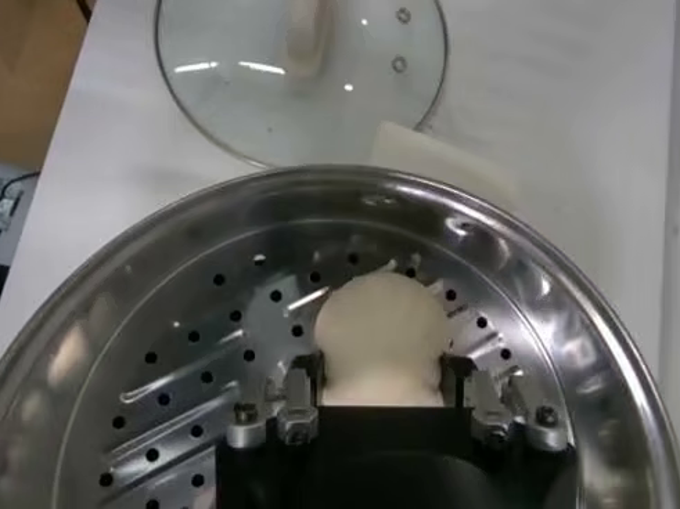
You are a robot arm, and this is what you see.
Between the spot at (549, 271) and the spot at (87, 228), the object deeper in the scene is the spot at (87, 228).
From where the picture was taken, the spot at (71, 466) is about 8.8 inches away.
From the lens, the cream-white baozi at (380, 332) is about 8.8 inches away.
